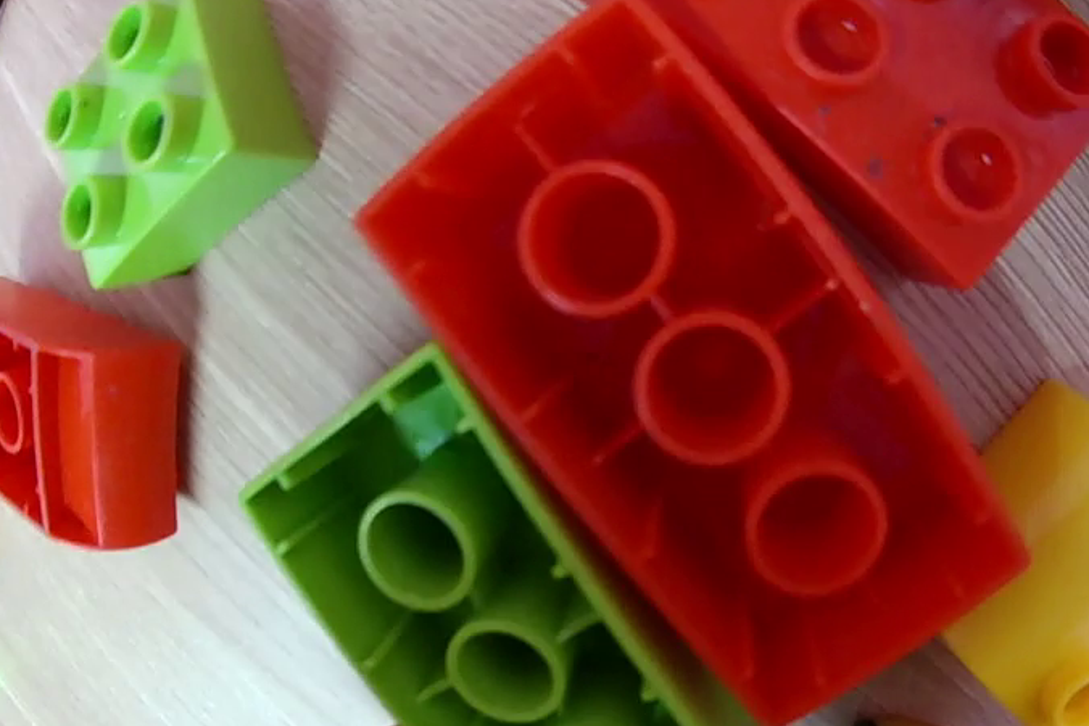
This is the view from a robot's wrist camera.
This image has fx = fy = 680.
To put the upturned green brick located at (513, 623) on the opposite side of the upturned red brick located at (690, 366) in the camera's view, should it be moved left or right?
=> right
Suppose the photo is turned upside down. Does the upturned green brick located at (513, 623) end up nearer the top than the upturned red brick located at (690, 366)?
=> yes
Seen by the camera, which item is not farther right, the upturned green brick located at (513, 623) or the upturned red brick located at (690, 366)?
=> the upturned green brick
